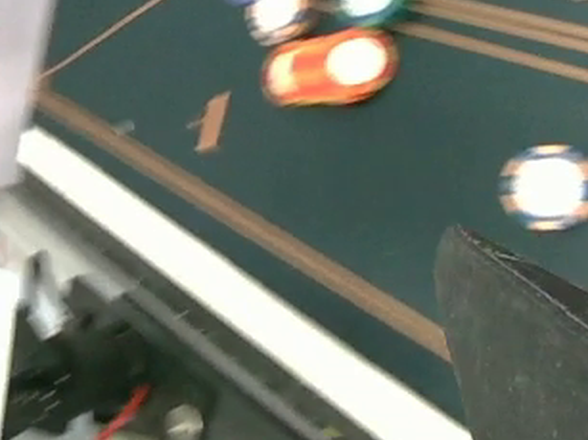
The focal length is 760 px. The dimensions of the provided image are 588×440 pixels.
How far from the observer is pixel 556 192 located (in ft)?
1.196

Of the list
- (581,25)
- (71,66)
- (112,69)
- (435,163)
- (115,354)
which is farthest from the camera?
(71,66)

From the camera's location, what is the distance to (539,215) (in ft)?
1.217

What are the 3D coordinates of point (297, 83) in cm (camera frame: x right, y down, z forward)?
(0.2, -8.4, 45.8)

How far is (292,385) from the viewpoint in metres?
0.500

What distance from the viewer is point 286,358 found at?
0.500 m

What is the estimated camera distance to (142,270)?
60.5 cm

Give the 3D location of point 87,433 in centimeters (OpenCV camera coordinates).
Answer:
(-18.1, 18.5, 66.3)

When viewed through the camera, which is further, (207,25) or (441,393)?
(207,25)

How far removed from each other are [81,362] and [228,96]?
0.220 metres

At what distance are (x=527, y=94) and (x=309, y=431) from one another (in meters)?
0.249

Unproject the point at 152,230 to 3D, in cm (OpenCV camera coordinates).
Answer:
(-11.2, 0.8, 59.4)

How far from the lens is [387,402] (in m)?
0.446

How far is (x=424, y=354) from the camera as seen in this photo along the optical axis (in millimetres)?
427

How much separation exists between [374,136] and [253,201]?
0.109m

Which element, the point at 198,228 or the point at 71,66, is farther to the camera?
the point at 71,66

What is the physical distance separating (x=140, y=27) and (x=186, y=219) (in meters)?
0.166

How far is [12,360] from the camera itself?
20.01 inches

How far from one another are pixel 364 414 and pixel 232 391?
11.3 centimetres

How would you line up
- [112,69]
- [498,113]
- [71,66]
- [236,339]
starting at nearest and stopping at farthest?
[498,113]
[236,339]
[112,69]
[71,66]

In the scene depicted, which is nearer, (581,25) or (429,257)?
(581,25)

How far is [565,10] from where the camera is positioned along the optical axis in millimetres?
364

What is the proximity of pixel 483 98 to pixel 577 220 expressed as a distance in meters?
0.078
